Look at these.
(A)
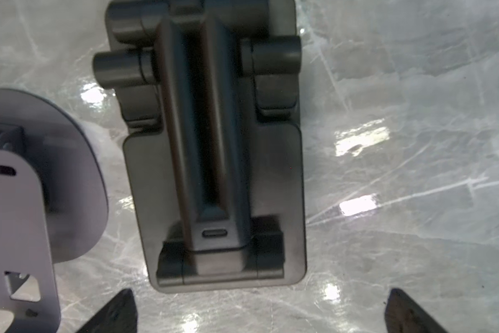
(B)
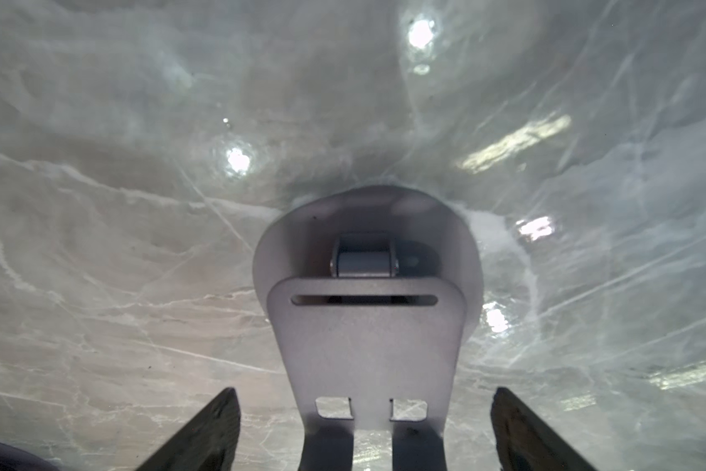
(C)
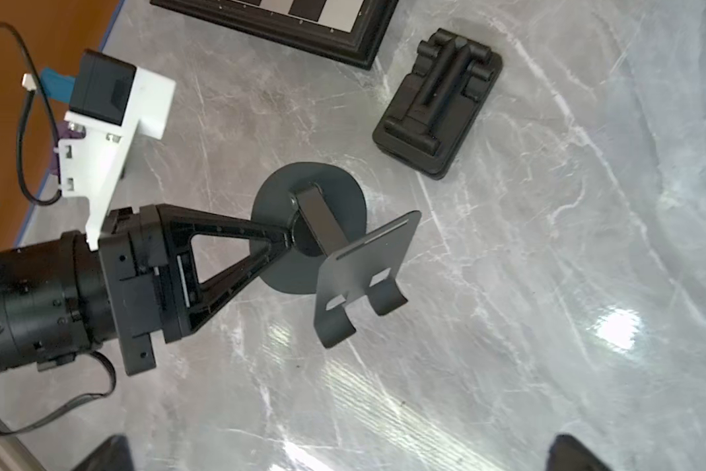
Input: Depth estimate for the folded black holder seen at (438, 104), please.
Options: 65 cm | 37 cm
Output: 37 cm
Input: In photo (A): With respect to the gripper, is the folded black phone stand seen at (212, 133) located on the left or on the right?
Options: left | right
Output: left
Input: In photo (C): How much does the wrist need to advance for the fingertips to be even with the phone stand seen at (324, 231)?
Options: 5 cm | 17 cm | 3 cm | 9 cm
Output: 17 cm
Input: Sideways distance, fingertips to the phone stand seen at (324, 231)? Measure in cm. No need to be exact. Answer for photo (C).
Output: 1 cm to the left
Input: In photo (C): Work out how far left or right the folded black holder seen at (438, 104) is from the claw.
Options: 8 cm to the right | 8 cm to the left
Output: 8 cm to the right
